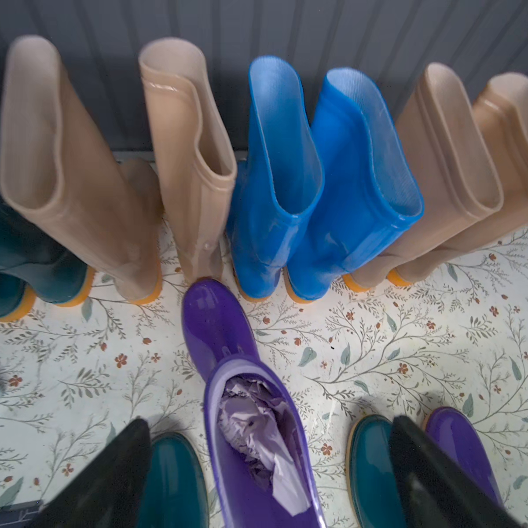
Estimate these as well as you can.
How far are the tips of the gripper jaws from the tall purple rubber boot located at column 216, row 328, in mm? Just the number.

284

